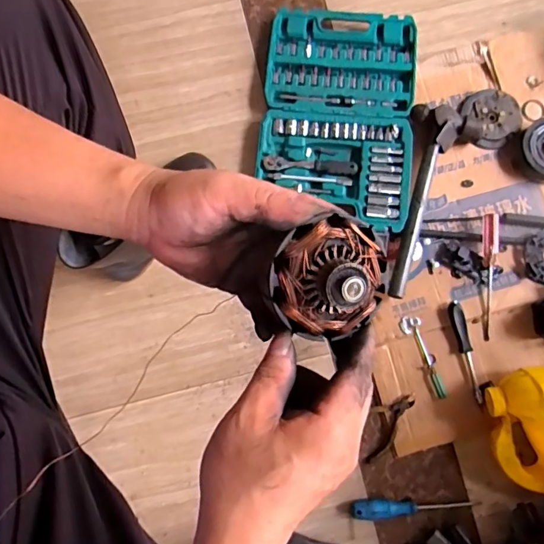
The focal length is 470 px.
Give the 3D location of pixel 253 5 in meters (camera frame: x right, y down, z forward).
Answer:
(-0.034, -0.497, 0.872)

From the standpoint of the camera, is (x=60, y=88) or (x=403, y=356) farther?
(x=403, y=356)

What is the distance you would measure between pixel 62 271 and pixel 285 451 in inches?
25.68

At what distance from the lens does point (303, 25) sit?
82.1cm

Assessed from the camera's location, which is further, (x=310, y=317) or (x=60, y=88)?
(x=60, y=88)

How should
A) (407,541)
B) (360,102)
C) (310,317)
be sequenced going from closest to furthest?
1. (310,317)
2. (407,541)
3. (360,102)

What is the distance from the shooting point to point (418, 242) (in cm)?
75.2

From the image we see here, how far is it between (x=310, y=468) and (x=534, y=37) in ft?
2.993

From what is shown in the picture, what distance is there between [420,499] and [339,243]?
0.588 m

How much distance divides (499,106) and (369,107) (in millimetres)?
228

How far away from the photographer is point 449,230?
29.71 inches

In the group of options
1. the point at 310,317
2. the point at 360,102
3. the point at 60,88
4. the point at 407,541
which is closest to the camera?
the point at 310,317

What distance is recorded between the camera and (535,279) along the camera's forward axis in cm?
72.5

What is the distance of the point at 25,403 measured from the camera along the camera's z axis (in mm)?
428

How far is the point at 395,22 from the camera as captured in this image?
809mm

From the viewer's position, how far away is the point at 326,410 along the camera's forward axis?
0.247 metres

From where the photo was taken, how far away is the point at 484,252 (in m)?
0.730

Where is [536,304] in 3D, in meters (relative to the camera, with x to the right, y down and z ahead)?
(0.417, 0.052, 0.717)

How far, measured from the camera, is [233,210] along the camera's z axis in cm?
27.3

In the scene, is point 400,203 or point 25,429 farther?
point 400,203

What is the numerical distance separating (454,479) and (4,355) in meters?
0.635

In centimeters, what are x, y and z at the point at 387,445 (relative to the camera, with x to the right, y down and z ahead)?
(17.6, 26.5, 70.3)

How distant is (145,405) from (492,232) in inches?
24.18
